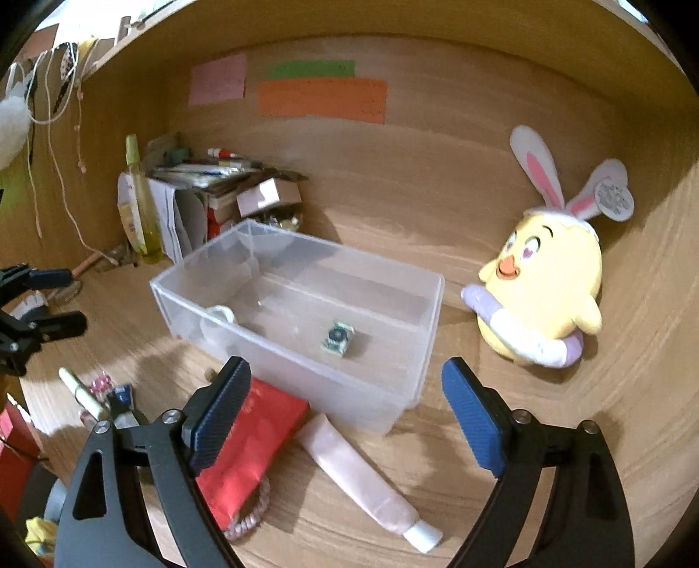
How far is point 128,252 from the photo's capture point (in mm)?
380

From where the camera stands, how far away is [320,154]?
1.197ft

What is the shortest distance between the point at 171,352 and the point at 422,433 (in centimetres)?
26.8

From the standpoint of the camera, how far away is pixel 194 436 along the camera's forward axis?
60mm

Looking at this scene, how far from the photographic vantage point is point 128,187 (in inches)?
11.52

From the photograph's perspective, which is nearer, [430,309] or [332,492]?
[332,492]

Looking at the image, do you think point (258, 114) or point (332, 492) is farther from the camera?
point (258, 114)

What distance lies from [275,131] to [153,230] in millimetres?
256

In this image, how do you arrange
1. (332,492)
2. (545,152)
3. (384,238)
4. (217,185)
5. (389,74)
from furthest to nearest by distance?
(384,238) > (217,185) > (389,74) > (545,152) > (332,492)

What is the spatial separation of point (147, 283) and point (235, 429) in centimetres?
29.7

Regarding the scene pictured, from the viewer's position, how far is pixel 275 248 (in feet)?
1.115

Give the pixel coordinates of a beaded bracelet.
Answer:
(251, 516)

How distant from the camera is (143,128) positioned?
1.175 ft

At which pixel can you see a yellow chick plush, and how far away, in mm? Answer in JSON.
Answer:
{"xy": [546, 289], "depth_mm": 201}

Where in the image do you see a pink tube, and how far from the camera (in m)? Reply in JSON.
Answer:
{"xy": [363, 476], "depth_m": 0.167}

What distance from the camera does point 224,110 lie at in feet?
1.196

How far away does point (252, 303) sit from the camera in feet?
1.064

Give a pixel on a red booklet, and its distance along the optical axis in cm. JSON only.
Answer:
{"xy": [254, 446], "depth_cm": 16.0}

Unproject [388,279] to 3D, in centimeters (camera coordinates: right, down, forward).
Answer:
(4.9, -1.2, 30.0)

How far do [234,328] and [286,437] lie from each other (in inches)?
3.59

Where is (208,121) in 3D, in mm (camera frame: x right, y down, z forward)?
(-255, -315, 385)

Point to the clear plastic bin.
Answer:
(210, 302)
